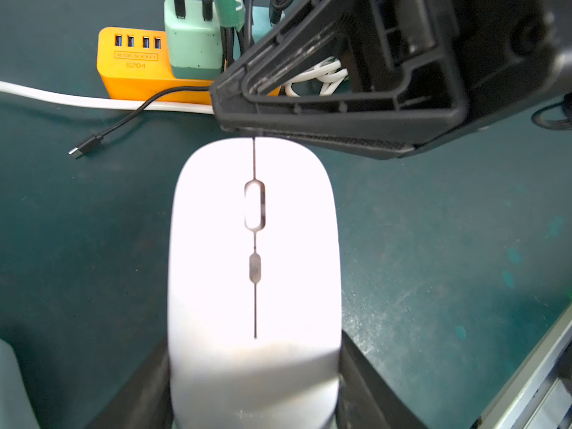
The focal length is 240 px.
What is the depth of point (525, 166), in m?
0.299
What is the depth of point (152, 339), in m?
0.171
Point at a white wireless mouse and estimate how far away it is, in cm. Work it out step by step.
Location: (255, 316)
Edge pixels: (168, 283), (340, 283)
Size in pixels = 340 − 168 = 172 px
Actual size ≈ 5.6 cm
Distance from the camera = focal length × actual size / size in pixels = 240 × 5.6 / 172 = 7.8 cm
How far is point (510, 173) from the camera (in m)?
0.289
